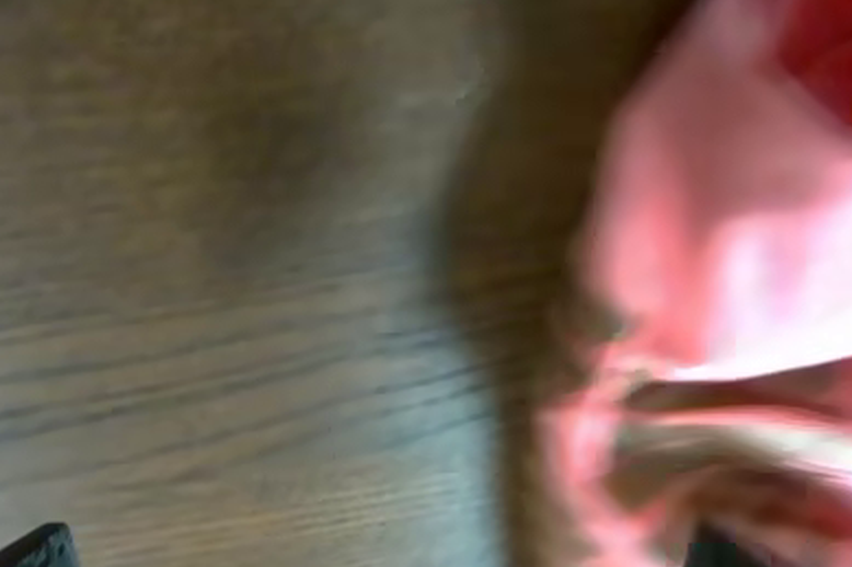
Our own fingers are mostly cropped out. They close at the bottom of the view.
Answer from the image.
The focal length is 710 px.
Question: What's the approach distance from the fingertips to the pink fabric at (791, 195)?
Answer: I'd say 1.6 inches.

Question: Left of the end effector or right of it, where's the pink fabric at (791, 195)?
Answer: Should be right.

